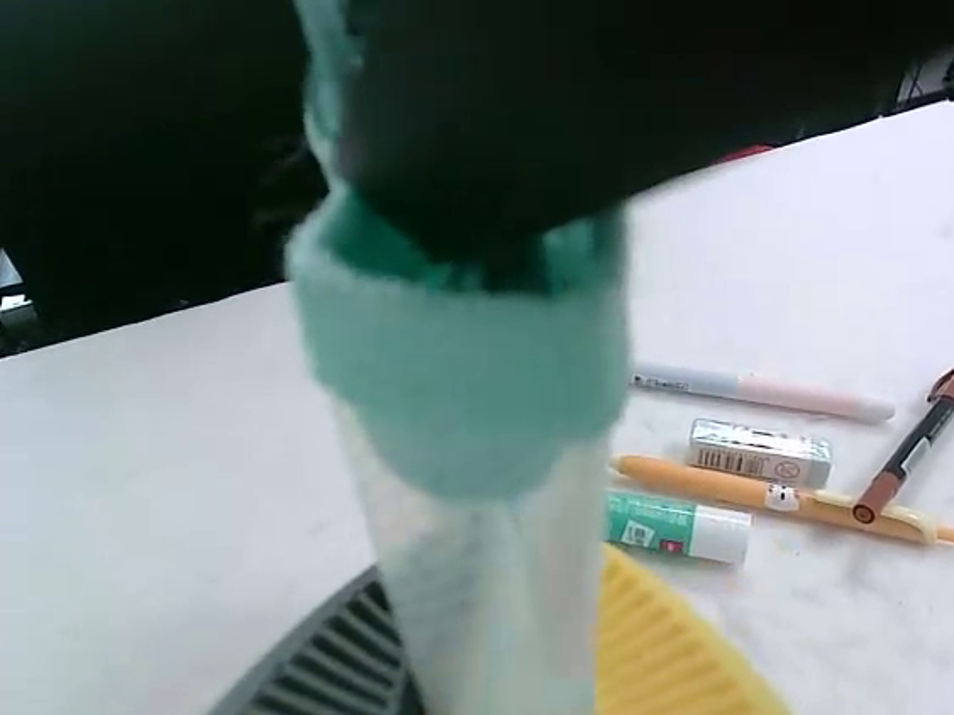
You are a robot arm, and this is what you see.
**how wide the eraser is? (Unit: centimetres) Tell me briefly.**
The eraser: about 2.1 cm.

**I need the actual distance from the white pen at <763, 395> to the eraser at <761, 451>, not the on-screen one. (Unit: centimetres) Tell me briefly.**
Approximately 5.1 cm.

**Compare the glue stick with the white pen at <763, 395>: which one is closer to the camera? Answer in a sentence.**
The nearer one is the glue stick.

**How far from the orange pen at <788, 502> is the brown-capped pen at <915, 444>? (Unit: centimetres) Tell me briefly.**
Close to 6.3 cm.

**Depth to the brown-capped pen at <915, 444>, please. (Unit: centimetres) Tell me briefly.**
Roughly 32.8 cm from the viewpoint.

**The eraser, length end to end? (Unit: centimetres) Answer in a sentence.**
That's around 6.0 cm.

